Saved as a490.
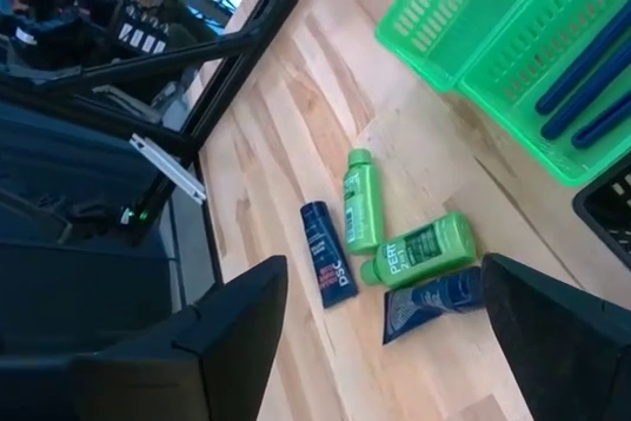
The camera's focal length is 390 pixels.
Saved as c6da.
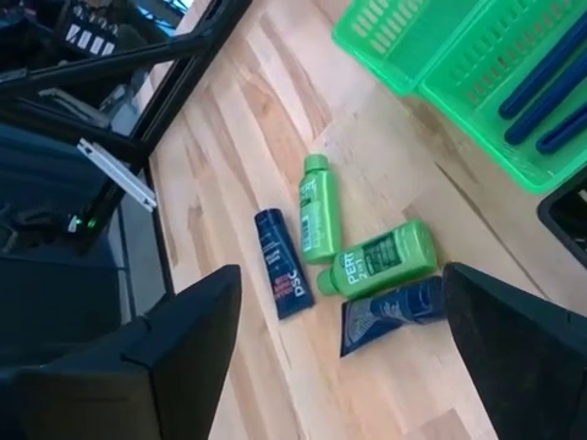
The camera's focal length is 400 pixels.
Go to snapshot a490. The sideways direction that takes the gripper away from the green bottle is left.
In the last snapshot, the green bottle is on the right.
